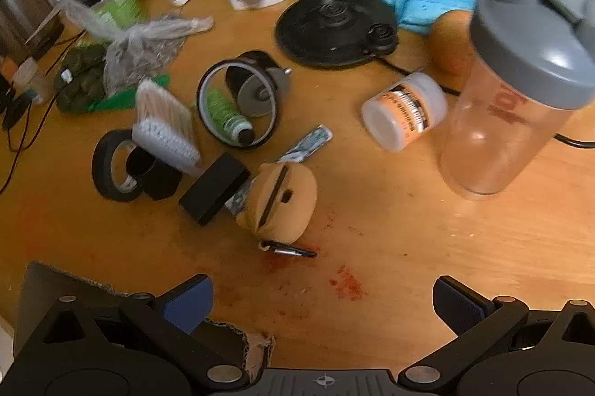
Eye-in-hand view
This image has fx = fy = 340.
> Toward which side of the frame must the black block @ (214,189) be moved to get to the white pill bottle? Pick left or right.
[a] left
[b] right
b
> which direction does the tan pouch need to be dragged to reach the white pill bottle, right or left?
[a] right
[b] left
a
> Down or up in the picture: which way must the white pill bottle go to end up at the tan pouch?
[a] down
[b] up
a
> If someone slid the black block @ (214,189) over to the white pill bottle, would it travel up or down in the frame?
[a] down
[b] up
b
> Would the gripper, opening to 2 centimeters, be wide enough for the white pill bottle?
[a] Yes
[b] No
b
